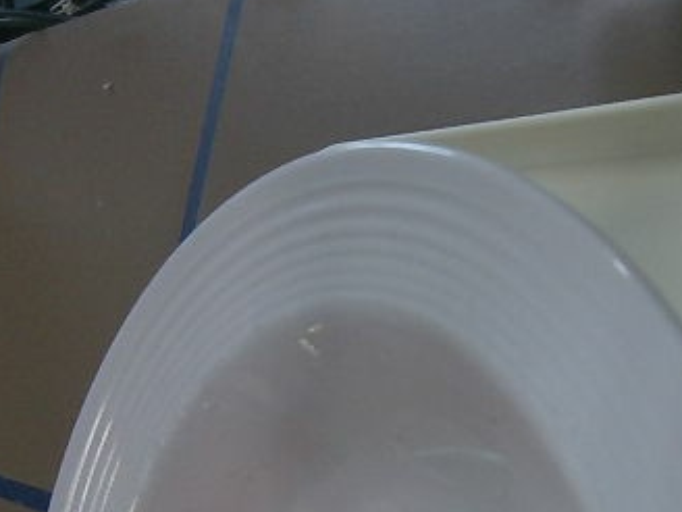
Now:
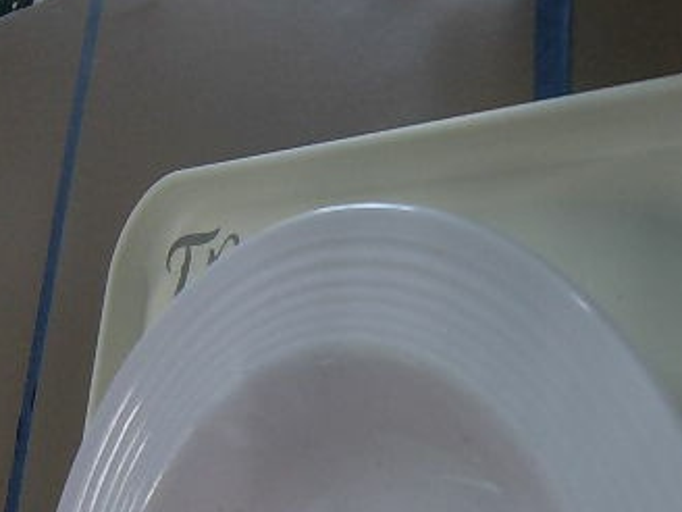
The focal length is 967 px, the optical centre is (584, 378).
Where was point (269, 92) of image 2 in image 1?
[424, 75]
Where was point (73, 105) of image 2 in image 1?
[213, 81]
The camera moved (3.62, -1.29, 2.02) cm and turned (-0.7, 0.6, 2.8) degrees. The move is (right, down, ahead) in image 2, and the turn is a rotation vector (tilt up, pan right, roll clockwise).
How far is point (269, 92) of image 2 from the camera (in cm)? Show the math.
Same point in image 1: (424, 75)
Lens distortion: small
With the camera's turn undone = (424, 75) rotated by (0.7, -0.6, -2.8) degrees = (398, 70)
Shift in x = 398 - 269 = 129 px
Pixels from centre = 398 - 584 = -186 px
Depth = (focal length × move right - pixels from centre × move ahead) / shift = (967 × 3.62 - (-186) × 2.02) / 129 = (3500.54 - (-375.72)) / 129 = 3876.26 / 129 = 30.0 cm
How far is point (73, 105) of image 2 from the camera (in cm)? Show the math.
Same point in image 1: (213, 81)
Lens distortion: small
With the camera's turn undone = (213, 81) rotated by (0.7, -0.6, -2.8) degrees = (185, 86)
Shift in x = 185 - 73 = 112 px
Pixels from centre = 185 - 584 = -399 px
Depth = (focal length × move right - pixels from centre × move ahead) / shift = (967 × 3.62 - (-399) × 2.02) / 112 = (3500.54 - (-805.98)) / 112 = 4306.52 / 112 = 38.5 cm
